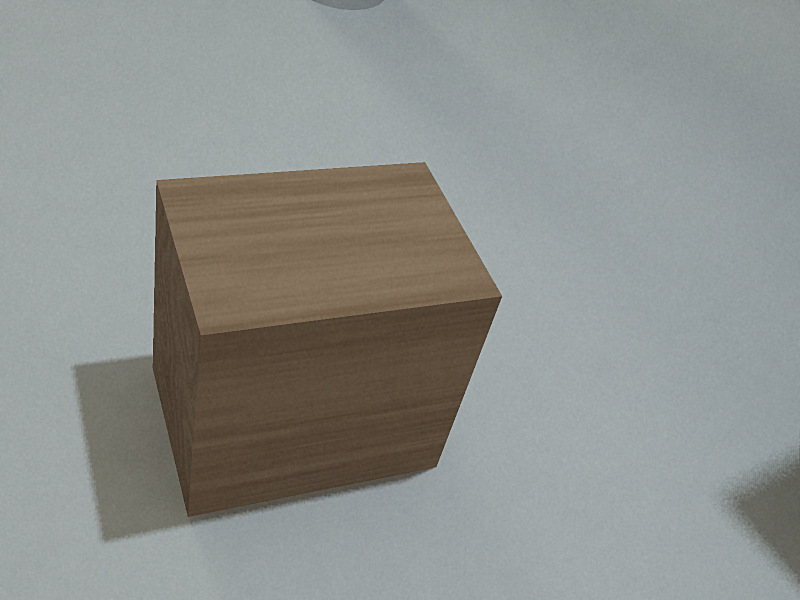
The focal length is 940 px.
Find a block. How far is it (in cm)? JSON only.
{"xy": [311, 328], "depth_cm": 18.9}
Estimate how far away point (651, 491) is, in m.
0.257
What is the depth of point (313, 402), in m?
0.208
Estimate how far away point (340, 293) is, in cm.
19.5
